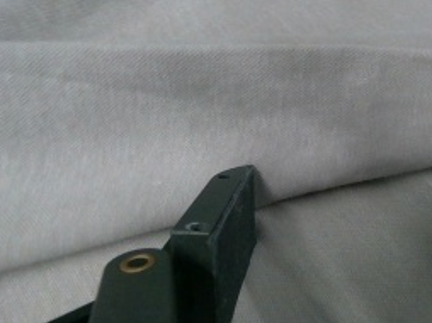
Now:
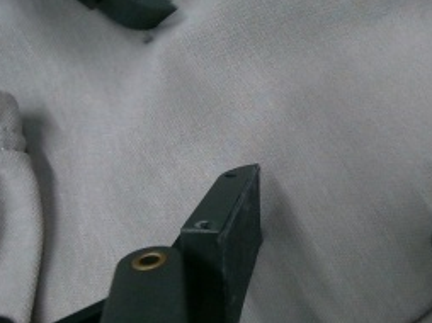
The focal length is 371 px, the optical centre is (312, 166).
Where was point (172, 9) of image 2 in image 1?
moved
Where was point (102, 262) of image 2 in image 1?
out of view
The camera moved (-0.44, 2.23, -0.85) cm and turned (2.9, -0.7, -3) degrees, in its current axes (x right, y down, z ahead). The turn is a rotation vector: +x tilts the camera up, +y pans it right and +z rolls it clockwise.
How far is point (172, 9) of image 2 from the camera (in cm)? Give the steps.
In image 1: it moved, so can't triangulate
Depth ≈ 12.6 cm
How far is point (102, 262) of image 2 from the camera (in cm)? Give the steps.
In image 1: out of view, so can't triangulate
Depth ≈ 9.3 cm
